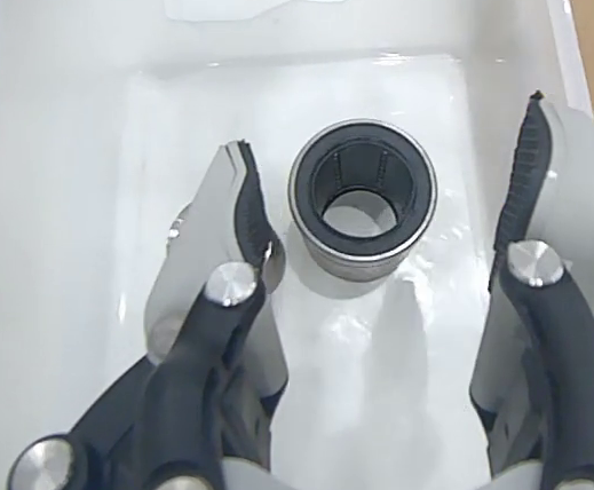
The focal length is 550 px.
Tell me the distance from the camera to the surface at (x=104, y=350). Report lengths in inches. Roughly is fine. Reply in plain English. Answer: Roughly 10 in from the viewpoint.
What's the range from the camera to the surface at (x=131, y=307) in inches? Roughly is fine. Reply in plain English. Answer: About 11 in from the camera.
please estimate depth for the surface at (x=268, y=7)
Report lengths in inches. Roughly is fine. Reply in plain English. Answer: Somewhere near 9 in.
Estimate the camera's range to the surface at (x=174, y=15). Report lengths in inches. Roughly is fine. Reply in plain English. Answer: Approximately 10 in.
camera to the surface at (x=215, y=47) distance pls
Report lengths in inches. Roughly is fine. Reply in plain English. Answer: 11 in.
